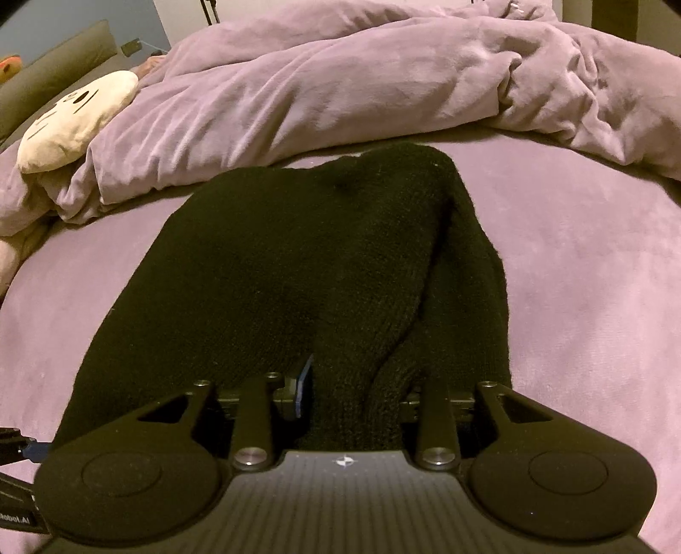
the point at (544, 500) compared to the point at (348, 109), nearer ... the point at (544, 500)
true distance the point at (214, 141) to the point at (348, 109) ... 17.6 cm
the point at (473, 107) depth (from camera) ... 31.1 cm
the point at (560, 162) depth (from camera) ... 29.1 cm
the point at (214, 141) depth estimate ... 35.8 cm
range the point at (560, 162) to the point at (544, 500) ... 38.1 cm
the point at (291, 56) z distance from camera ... 33.8 cm
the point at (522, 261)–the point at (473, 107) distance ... 20.8 cm
